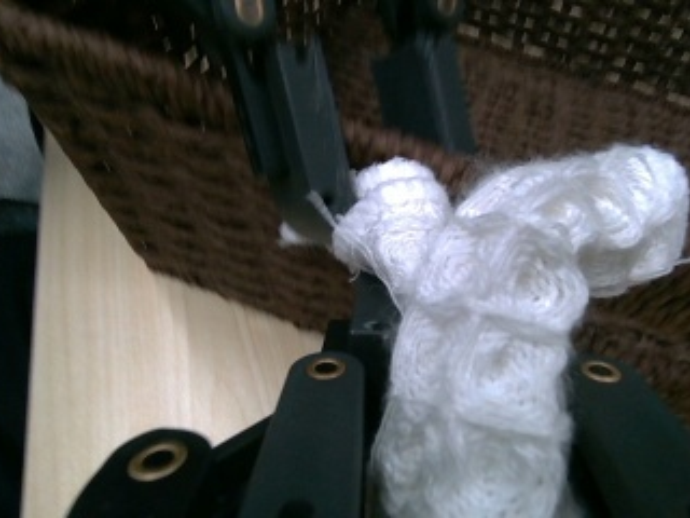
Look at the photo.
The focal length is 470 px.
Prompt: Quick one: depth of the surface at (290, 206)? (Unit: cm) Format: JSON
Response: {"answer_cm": 9.9}

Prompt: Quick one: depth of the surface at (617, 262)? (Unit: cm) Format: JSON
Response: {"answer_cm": 6.8}

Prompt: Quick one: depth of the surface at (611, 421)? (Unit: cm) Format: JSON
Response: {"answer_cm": 5.8}

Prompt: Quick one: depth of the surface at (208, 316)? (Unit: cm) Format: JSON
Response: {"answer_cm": 21.3}

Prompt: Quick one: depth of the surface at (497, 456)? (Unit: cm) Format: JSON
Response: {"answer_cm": 5.6}

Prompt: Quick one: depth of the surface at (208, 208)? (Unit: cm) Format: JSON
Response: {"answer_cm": 15.9}

